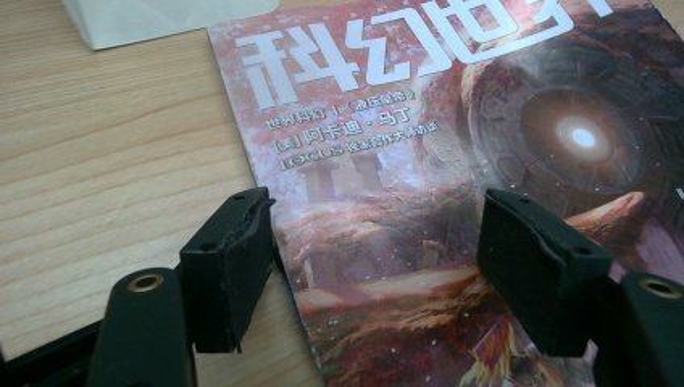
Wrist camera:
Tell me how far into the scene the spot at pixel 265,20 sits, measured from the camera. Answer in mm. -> 156
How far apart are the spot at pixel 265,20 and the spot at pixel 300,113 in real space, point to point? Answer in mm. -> 65
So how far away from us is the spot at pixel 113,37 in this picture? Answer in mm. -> 145
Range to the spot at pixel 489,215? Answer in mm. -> 88
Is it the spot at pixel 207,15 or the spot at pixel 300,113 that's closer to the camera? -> spot at pixel 300,113
